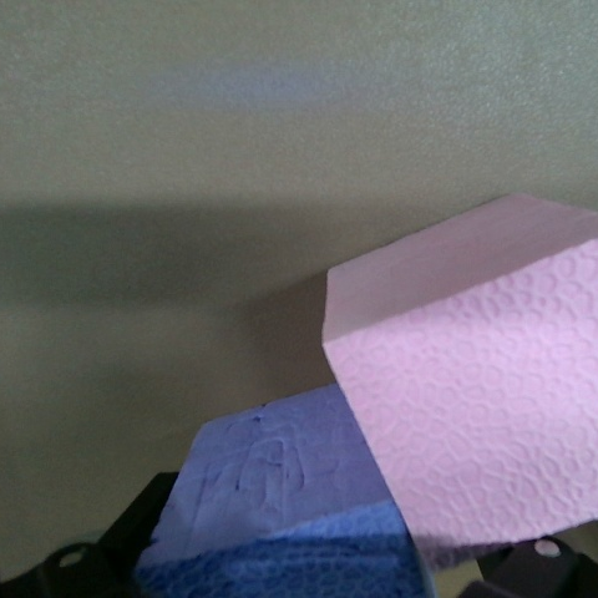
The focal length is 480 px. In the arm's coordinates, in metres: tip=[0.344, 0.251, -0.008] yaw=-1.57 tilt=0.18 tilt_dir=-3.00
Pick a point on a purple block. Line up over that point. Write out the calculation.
Purple block: pixel (280, 498)
Where the gripper would land: (326, 475)
Error right in the image ~ -0.009 m
Error up in the image ~ 0.028 m (measured in the arm's xy plane; from this camera angle, the point appears below the landing spot)
Image right, in the arm's axes = (cos(yaw), sin(yaw)) = (cos(-1.57), sin(-1.57)) = (0.001, -1.000)
Image up, in the arm's axes = (-sin(yaw), cos(yaw)) = (1.000, 0.001)
Move = error right * image right + error up * image up = -0.009 * (0.001, -1.000) + 0.028 * (1.000, 0.001) = (0.028, 0.009) m
Target = tip + move = (0.344, 0.251) + (0.028, 0.009) = (0.372, 0.260) m
Distance to move = sqrt(0.028**2 + 0.009**2) = 0.029 m
Lined up already (within 0.02 m)? 0.029 >= 0.02, so no
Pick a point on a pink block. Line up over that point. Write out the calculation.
Pink block: pixel (517, 373)
Where the gripper would land: (326, 475)
Error right in the image ~ 0.039 m
Error up in the image ~ 0.064 m
Image right, in the arm's axes = (cos(yaw), sin(yaw)) = (cos(-1.57), sin(-1.57)) = (0.001, -1.000)
Image up, in the arm's axes = (-sin(yaw), cos(yaw)) = (1.000, 0.001)
Move = error right * image right + error up * image up = 0.039 * (0.001, -1.000) + 0.064 * (1.000, 0.001) = (0.064, -0.039) m
Target = tip + move = (0.344, 0.251) + (0.064, -0.039) = (0.408, 0.212) m
Distance to move = sqrt(0.064**2 + (-0.039)**2) = 0.075 m
Lined up already (within 0.02 m)? 0.075 >= 0.02, so no
